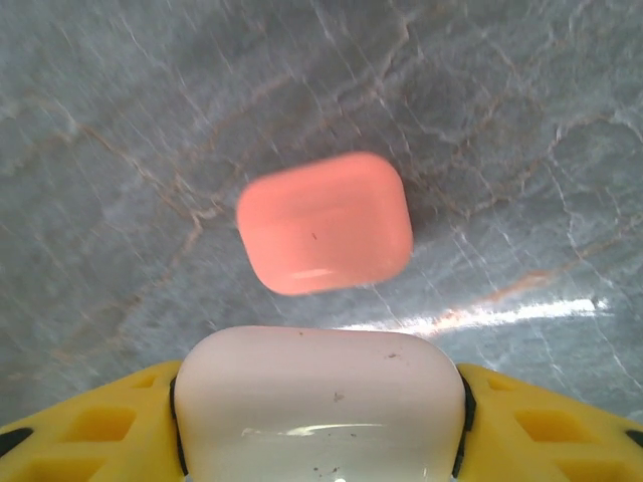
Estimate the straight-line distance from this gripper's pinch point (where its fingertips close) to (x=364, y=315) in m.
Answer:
0.066

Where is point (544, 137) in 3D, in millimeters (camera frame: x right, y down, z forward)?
(69, -32, 124)

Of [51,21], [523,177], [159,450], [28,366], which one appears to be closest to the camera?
[159,450]

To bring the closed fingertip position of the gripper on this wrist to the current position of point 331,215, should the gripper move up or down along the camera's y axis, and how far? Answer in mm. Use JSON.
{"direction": "up", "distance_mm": 42}

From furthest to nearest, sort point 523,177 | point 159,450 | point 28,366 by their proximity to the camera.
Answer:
1. point 28,366
2. point 523,177
3. point 159,450

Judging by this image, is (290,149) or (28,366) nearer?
(290,149)

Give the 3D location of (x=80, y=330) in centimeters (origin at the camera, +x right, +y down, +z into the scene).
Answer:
(-12.6, 4.8, 20.0)

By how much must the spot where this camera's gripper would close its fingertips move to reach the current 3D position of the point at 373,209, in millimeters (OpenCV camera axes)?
(15, -44, 30)

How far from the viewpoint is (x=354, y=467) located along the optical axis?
0.231 ft

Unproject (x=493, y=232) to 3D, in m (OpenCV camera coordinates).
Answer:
(0.058, -0.002, 0.136)

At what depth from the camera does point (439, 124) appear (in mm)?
130

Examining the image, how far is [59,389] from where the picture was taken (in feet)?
0.715

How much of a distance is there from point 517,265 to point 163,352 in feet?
0.534

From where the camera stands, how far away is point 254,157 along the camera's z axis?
0.491ft

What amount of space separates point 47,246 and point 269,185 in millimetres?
131

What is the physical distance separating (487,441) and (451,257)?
8.5 centimetres

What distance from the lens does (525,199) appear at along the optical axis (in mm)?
130

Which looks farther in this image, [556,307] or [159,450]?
[556,307]

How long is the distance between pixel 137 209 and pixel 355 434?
5.58 inches

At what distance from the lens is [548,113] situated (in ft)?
0.398

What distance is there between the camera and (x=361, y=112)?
0.135 meters

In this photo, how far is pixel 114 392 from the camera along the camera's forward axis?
76 mm

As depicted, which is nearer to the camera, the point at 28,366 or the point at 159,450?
the point at 159,450

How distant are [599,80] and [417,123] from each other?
5.4cm

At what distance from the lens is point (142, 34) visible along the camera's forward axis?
0.481 ft

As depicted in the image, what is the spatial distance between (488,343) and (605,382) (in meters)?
0.042

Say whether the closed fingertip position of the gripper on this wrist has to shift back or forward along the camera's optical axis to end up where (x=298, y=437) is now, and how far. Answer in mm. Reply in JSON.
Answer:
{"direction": "back", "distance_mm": 25}
